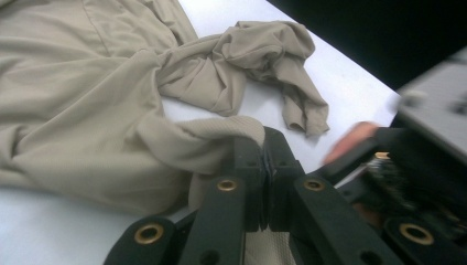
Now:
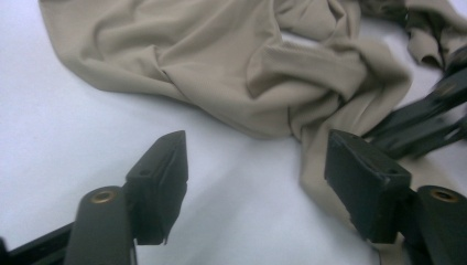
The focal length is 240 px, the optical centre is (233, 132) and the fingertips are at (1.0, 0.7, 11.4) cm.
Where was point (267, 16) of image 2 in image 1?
[149, 88]
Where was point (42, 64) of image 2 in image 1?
out of view
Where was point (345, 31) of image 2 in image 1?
[227, 101]
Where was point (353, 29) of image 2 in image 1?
[234, 99]
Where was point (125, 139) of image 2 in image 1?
out of view
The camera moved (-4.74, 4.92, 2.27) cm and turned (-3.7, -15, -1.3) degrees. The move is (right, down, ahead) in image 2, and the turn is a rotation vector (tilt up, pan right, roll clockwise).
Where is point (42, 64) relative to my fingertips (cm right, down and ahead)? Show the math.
Match in image 1: out of view, so can't triangulate
Depth by eye ≈ 17.6 cm
Right of the camera ≈ -14.2 cm
Down from the camera ≈ -5.1 cm
Offset = (right, down, depth) − fingertips = (-14.2, -5.1, 17.6) − (1.0, 0.7, 11.4) = (-15.2, -5.8, 6.2) cm
Would closing now pinch that exact spot? no
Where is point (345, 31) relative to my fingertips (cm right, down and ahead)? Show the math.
Match in image 1: (227, 101)
Lens distortion: small
Corrected for the turn = (227, 101) rotated by (3.7, 15, 1.3) degrees = (292, 84)
Shift in x = 292 − 345 = -53 px
Pixels from centre = 292 − 233 = 59 px
Depth = (focal length × move right − pixels from centre × move ahead) ÷ shift = (240 × (-4.74) − 59 × 2.27) ÷ (-53) = (-1137.6 − 133.93) ÷ (-53) = -1271.53 ÷ (-53) = 24.0 cm
Right of the camera = (x − centre x) × depth ÷ focal length = (345 − 233) × 24.0 ÷ 240 = 11.2 cm
Down from the camera = (y − centre y) × depth ÷ focal length = (31 − 132) × 24.0 ÷ 240 = -10.1 cm
Offset = (right, down, depth) − fingertips = (11.2, -10.1, 24.0) − (1.0, 0.7, 11.4) = (10.2, -10.8, 12.6) cm
Would closing now pinch that exact spot? no
